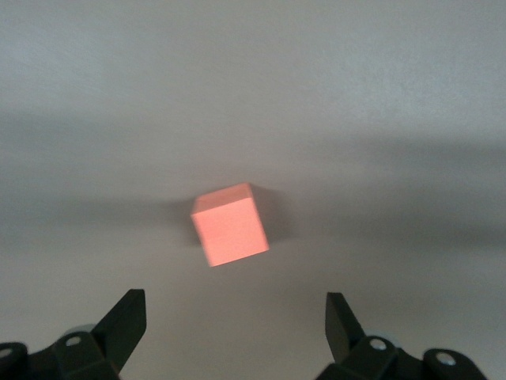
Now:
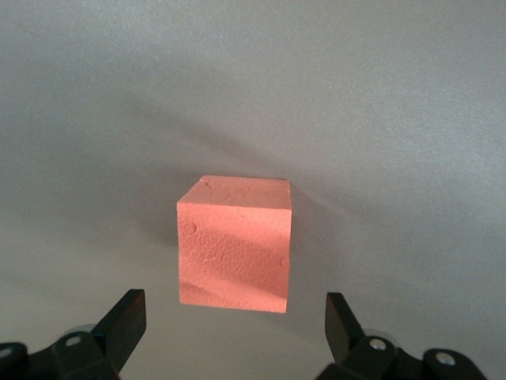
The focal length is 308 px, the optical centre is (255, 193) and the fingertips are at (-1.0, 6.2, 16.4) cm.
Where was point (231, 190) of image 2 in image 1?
[216, 198]
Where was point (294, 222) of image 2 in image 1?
[258, 205]
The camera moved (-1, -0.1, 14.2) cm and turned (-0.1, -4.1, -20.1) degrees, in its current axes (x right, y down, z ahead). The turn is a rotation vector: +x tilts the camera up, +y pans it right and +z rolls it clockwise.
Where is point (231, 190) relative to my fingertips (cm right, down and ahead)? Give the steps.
In image 1: (216, 198)
Lens distortion: small
With the camera's turn undone = (216, 198) rotated by (0.1, 4.1, 20.1) degrees = (239, 188)
Disparity in x = 239 - 231 = 8 px, too small to triangulate
Depth by eye ≈ 17.8 cm
Right of the camera = (x - centre x) × depth / focal length = (231 - 255) × 17.8 / 308 = -1.4 cm
Down from the camera = (y - centre y) × depth / focal length = (190 - 193) × 17.8 / 308 = -0.2 cm
Offset = (right, down, depth) - fingertips = (-1.4, -0.2, 17.8) - (-1.0, 6.2, 16.4) = (-0.4, -6.4, 1.4) cm
Between the fingers? no
